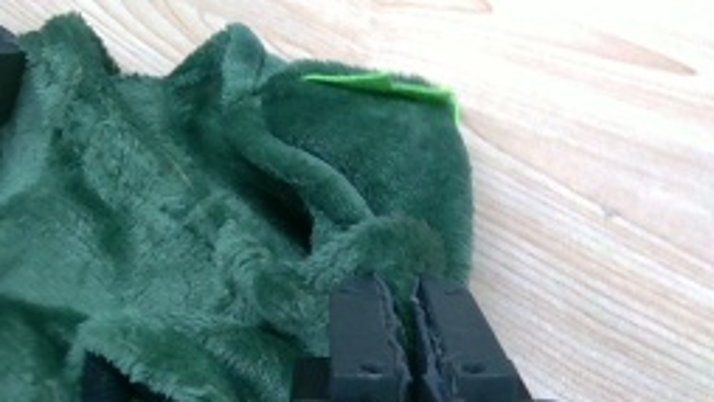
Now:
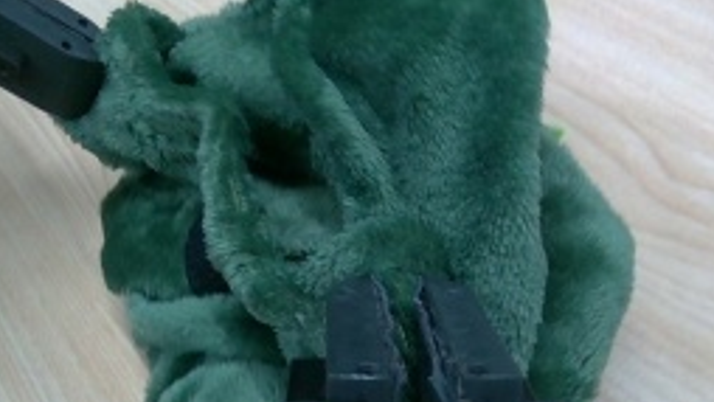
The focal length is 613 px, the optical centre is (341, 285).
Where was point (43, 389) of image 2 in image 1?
out of view
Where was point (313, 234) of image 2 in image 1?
moved
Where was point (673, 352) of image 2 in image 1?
out of view
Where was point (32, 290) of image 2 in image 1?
out of view
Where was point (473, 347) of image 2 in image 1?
on the gripper
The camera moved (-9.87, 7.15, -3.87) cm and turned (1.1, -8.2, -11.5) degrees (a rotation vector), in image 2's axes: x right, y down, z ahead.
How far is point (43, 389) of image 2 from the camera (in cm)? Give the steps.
In image 1: out of view, so can't triangulate
Depth by eye ≈ 18.6 cm
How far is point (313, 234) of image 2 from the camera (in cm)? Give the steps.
In image 1: it moved, so can't triangulate
Depth by eye ≈ 12.4 cm
